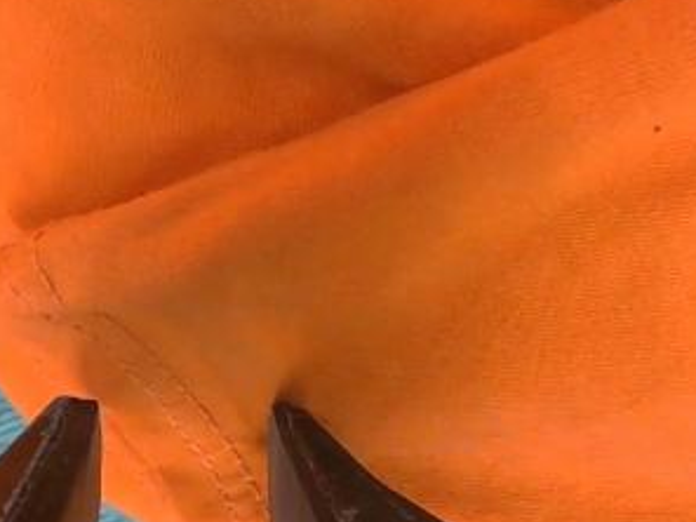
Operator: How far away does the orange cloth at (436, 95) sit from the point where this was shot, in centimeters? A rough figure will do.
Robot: Maybe 11 centimeters.
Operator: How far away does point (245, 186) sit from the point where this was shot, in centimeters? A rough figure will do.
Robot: I'd estimate 12 centimeters.
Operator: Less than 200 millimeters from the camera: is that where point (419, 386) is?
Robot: yes
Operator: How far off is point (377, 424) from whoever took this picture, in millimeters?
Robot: 137 millimeters or so.
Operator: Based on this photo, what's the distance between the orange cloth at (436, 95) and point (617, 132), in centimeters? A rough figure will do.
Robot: It comes to 2 centimeters.
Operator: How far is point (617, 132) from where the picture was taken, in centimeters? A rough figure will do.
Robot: Roughly 10 centimeters.
